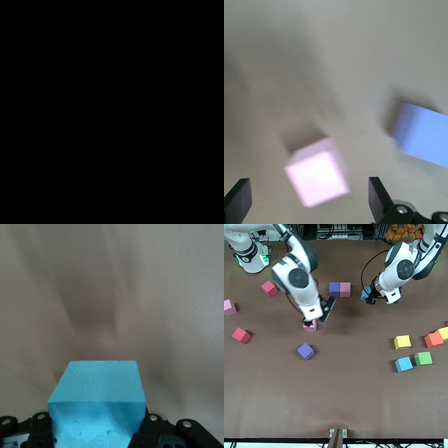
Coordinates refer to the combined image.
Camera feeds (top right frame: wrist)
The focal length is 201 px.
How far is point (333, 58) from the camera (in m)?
0.295
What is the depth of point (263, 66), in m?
0.306
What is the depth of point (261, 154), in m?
0.324
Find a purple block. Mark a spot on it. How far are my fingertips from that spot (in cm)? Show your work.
Where the fingertips would meet: at (309, 179), depth ~ 16.4 cm
Purple block: at (433, 135), depth ~ 23.7 cm
Ahead = object depth - fingertip depth = 23.7 - 16.4 = 7.3 cm
Right of the fingertips ~ 14.2 cm
Down from the fingertips ~ -2.6 cm
Distance = sqrt(ahead**2 + right**2 + down**2) = sqrt(7.3**2 + 14.2**2 + (-2.6)**2) = 16.2 cm
